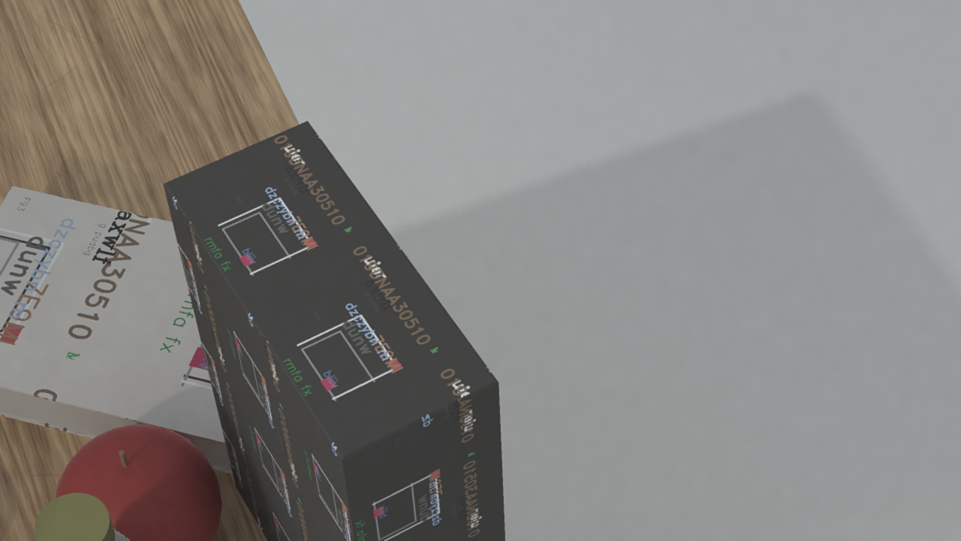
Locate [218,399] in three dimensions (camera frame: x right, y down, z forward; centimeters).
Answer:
(-11.7, 5.8, 87.4)

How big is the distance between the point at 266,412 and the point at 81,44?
1.408ft

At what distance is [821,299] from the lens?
2.06 metres

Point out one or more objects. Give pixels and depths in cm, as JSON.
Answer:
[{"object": "book", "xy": [100, 324], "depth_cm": 97.2}]

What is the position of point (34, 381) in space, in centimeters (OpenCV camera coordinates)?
(-21.7, 5.4, 95.1)

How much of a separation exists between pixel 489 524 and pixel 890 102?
155.7cm

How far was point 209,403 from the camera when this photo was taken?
940 millimetres

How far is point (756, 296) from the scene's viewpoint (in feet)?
6.77

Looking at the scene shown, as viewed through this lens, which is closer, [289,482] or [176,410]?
[289,482]

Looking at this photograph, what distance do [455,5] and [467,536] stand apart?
5.371 ft

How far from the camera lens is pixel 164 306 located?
97.8 centimetres

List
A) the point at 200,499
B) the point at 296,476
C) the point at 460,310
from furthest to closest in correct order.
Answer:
the point at 460,310, the point at 200,499, the point at 296,476

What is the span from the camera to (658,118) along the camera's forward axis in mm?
2226

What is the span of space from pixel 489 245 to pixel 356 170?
0.19 meters

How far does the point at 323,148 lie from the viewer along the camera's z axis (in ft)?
2.55

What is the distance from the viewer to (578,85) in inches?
89.08

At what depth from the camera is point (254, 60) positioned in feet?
3.68

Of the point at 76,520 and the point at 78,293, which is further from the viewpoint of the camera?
the point at 78,293
